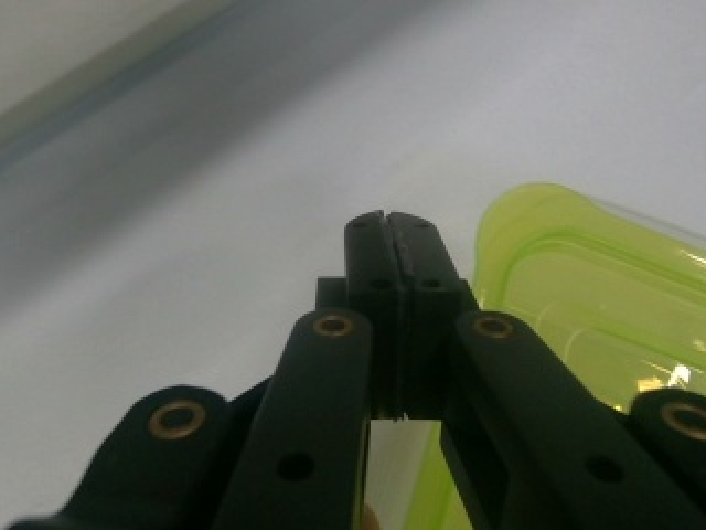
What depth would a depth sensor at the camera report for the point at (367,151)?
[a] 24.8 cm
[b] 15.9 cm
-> b
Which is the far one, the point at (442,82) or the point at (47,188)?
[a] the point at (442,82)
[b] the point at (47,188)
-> a
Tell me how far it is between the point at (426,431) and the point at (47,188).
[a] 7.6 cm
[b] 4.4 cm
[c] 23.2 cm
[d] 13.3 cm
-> d
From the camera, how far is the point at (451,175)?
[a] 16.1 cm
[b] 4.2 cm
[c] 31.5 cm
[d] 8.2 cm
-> a
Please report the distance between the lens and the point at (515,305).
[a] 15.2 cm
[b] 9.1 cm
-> a
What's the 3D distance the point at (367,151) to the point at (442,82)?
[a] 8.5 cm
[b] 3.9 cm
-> b
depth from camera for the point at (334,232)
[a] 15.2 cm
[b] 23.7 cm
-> a
